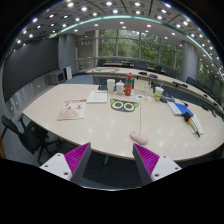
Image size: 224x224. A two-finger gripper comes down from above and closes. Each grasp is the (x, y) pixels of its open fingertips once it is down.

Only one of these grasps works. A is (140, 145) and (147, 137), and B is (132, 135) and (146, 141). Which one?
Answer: A

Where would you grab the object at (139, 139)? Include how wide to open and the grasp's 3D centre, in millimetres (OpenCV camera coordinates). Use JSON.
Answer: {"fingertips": [[136, 144], [142, 133]], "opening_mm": 89, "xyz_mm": [150, 146, 448]}

